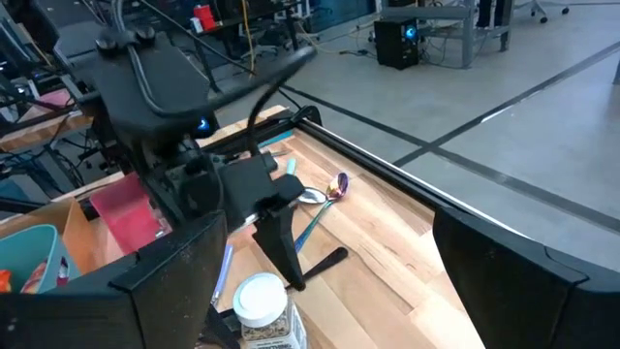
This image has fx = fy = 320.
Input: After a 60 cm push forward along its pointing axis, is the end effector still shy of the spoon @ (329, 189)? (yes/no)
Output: no
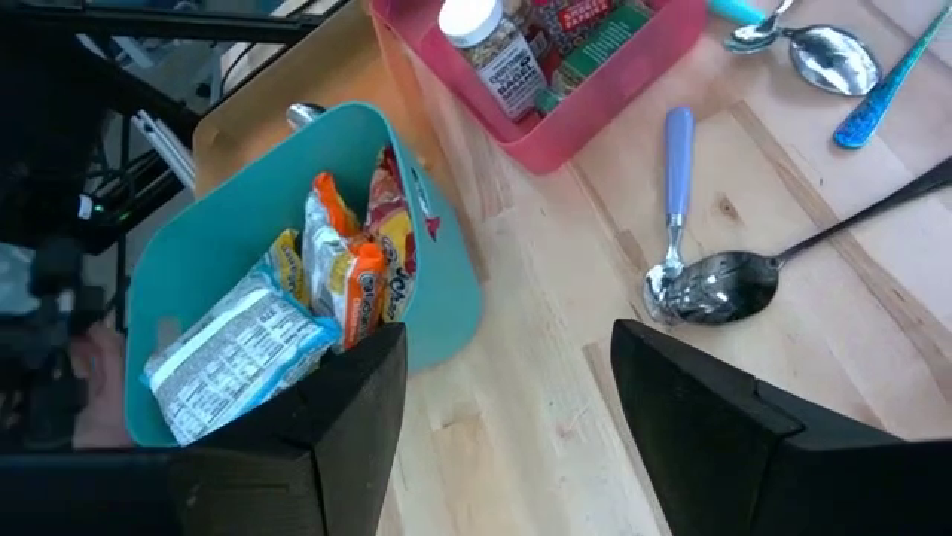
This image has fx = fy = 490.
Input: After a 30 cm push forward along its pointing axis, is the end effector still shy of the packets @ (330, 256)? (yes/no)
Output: no
